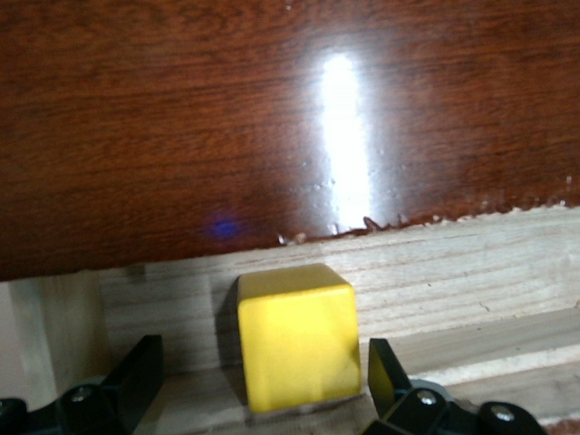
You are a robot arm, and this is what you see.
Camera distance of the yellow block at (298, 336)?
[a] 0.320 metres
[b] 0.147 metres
b
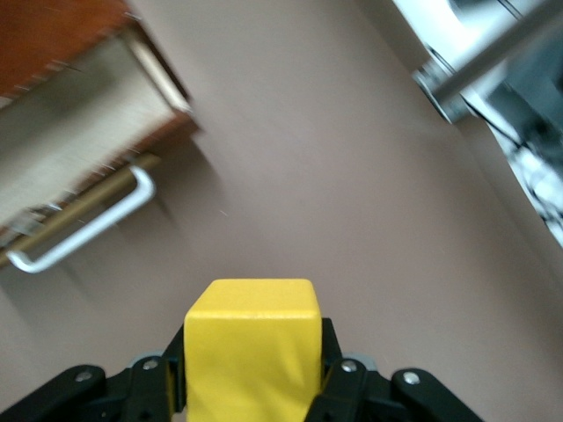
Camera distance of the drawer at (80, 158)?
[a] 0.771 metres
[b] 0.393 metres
b
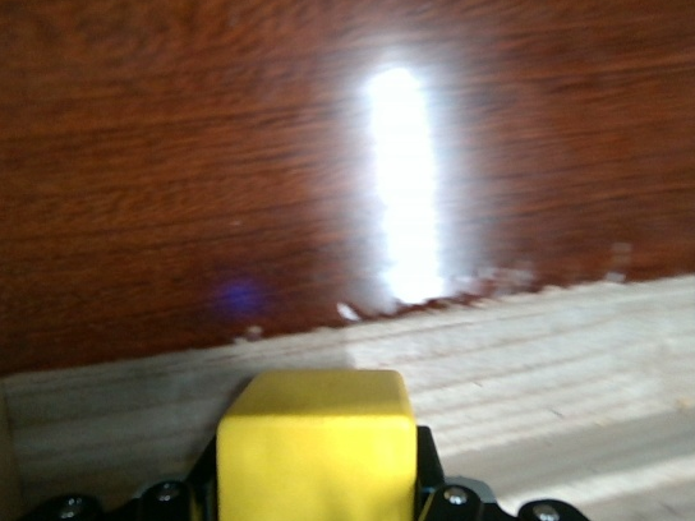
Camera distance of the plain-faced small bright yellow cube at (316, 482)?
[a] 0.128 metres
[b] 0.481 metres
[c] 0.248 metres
a
